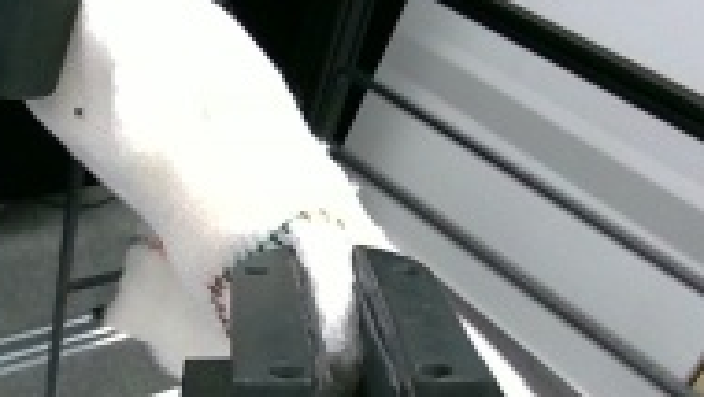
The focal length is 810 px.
Pixel (87, 53) lies at roughly 0.5 ft from the camera.
Pixel (453, 205) lies at roughly 5.4 ft from the camera.
Pixel (405, 46) lies at roughly 5.5 ft from the camera.
Pixel (209, 124) lies at roughly 0.5 ft from the camera.
Pixel (635, 46) lies at roughly 4.4 ft from the camera.
Pixel (216, 116) lies at roughly 0.5 ft from the camera.
The distance of pixel (653, 324) from pixel (87, 53) is about 4.5 ft.
